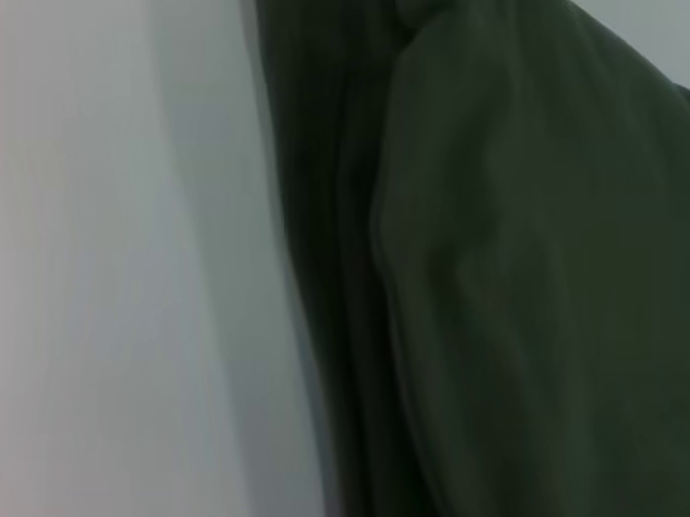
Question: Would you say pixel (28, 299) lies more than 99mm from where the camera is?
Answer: Yes.

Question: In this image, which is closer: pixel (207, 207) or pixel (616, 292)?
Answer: Pixel (207, 207).

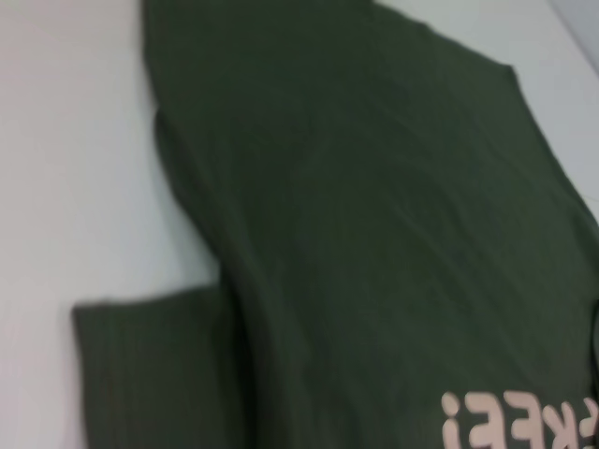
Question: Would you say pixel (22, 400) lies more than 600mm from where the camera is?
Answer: No.

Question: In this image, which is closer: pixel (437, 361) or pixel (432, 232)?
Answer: Pixel (437, 361).

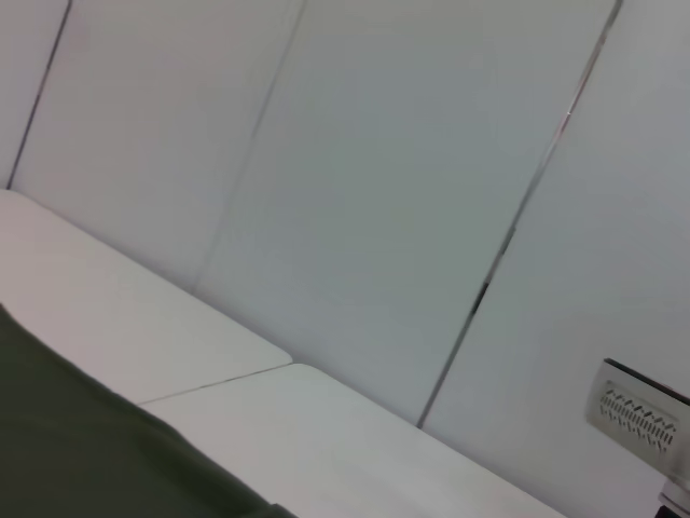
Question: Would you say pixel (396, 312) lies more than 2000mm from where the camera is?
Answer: No.

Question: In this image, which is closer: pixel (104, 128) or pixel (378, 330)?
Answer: Pixel (378, 330).

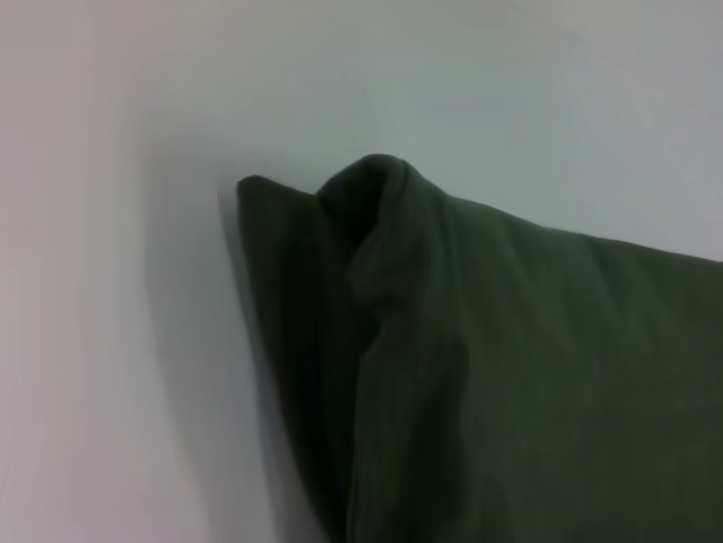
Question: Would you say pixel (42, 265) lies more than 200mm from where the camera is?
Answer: No.

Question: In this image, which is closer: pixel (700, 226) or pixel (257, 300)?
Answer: Pixel (257, 300).

